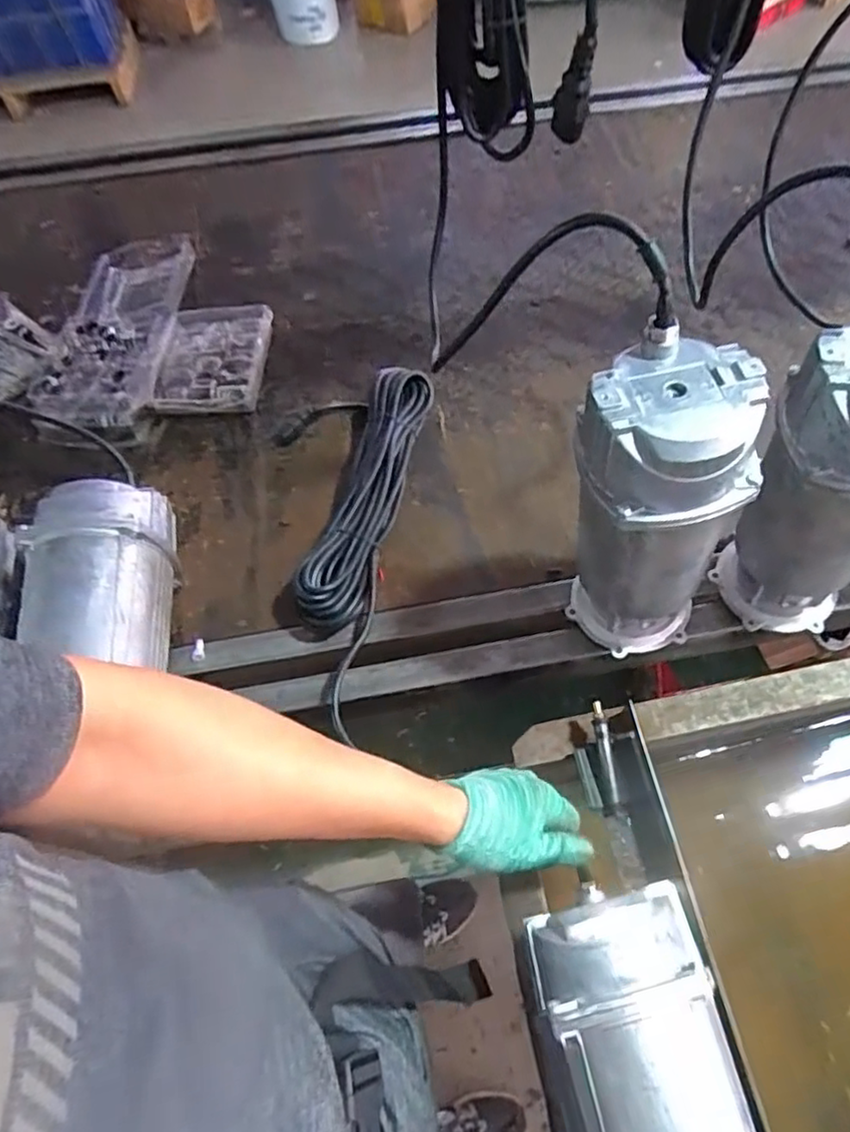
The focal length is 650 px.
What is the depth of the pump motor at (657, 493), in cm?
57.5
